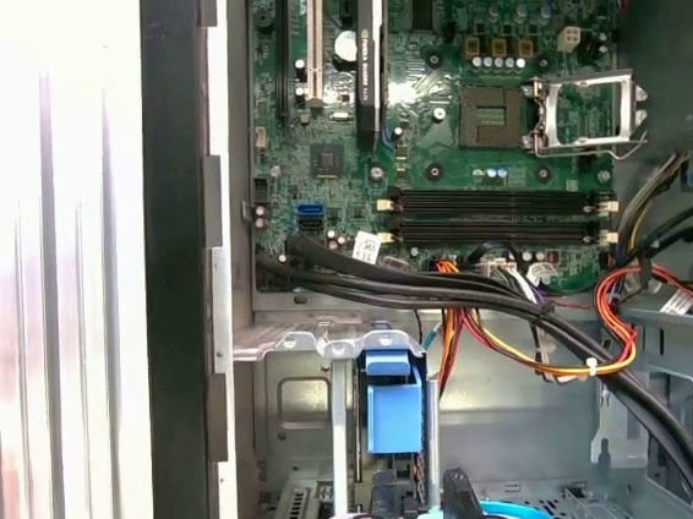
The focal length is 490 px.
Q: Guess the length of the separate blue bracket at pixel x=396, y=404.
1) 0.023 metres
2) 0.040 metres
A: 2
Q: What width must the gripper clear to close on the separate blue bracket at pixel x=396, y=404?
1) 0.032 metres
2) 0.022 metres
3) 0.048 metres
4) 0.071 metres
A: 2
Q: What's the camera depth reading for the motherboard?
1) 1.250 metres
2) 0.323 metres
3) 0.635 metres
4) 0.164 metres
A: 2
